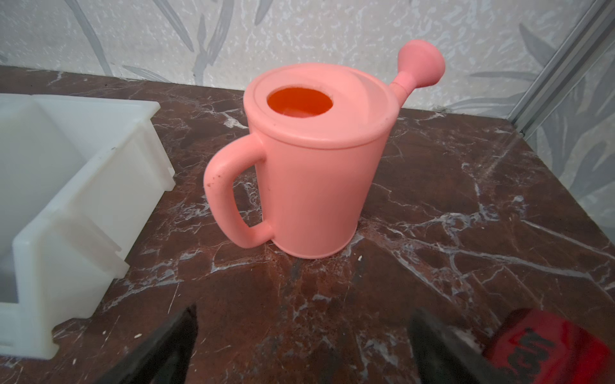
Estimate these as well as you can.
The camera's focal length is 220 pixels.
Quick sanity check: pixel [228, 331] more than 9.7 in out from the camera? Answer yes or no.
No
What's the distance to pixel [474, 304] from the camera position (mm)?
172
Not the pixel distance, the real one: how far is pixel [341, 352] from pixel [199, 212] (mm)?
170
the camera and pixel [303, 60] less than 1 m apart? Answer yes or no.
Yes
